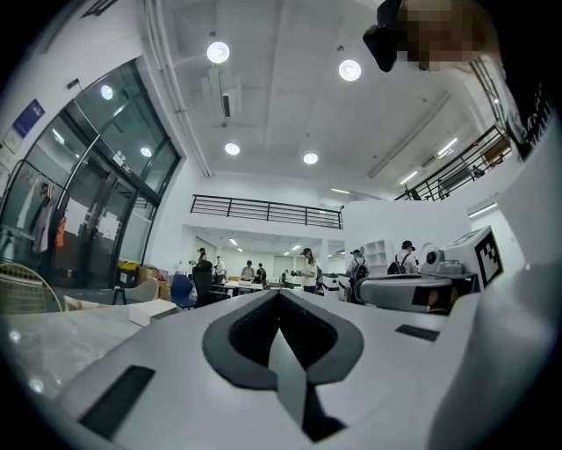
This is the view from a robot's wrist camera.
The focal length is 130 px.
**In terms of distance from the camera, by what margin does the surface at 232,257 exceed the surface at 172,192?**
4.01 m

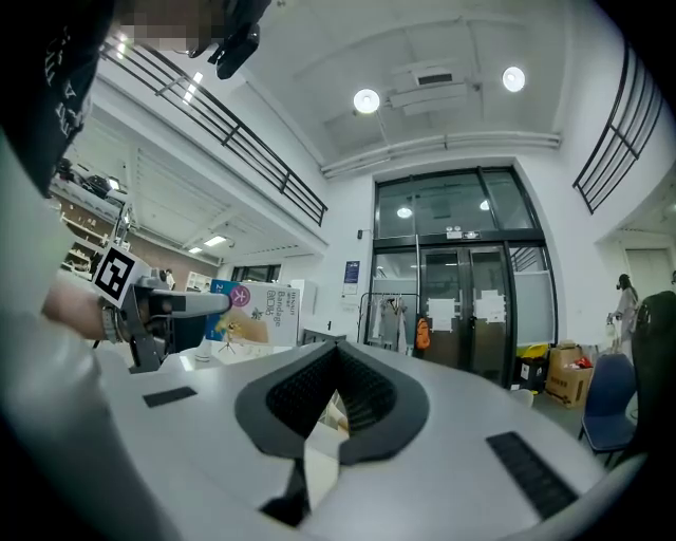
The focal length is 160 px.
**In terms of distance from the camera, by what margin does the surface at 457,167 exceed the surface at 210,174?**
1.36 m

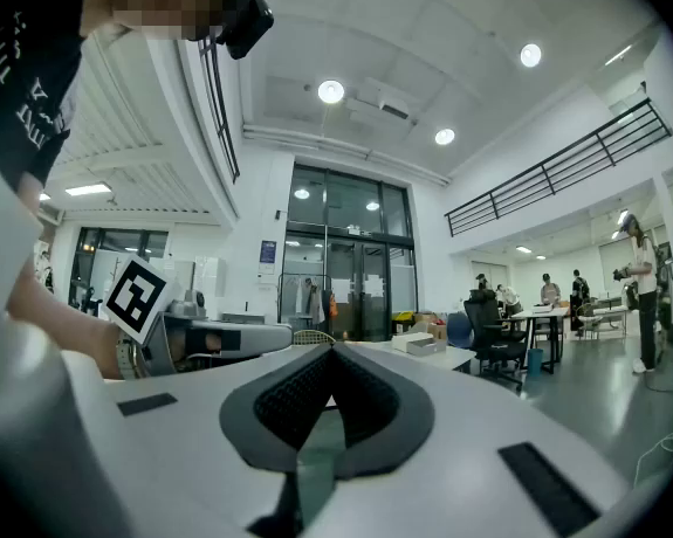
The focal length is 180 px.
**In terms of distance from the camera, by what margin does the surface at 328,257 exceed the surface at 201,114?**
2.92 m

